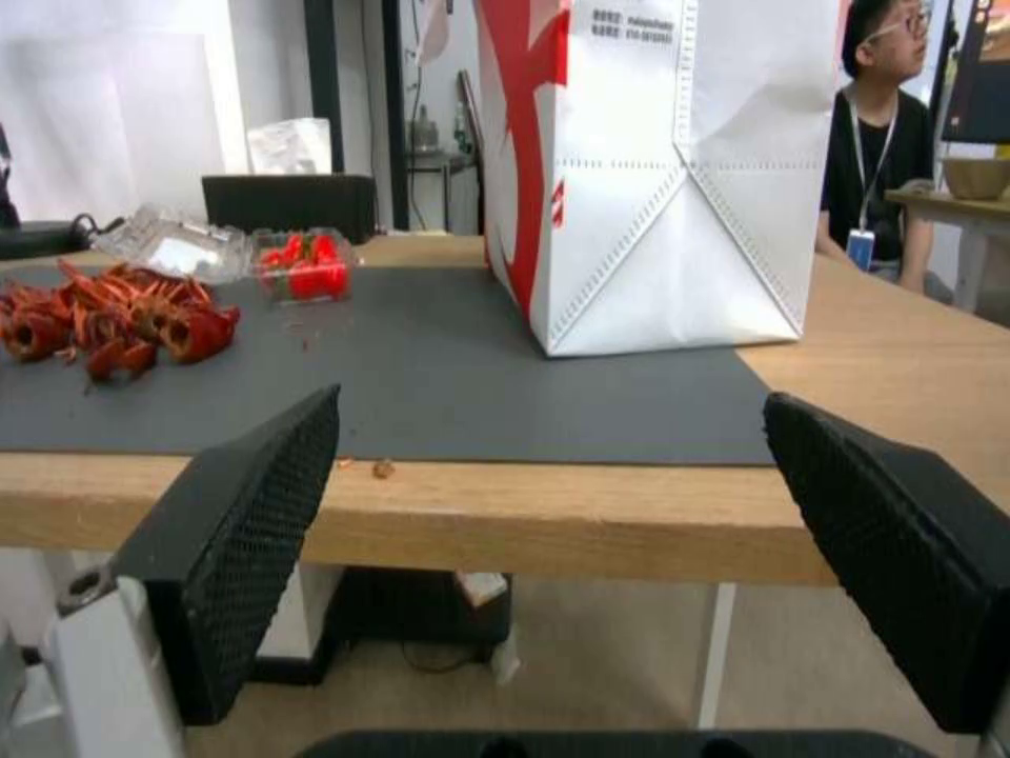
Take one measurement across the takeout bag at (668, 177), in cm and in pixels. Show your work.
Physical size ~ 25.5 cm
Endpoints: (484, 177), (822, 177)
Size in pixels = 822 - 484 = 338 px
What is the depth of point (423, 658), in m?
1.225
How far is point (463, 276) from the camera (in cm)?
57.4
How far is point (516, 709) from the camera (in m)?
1.119
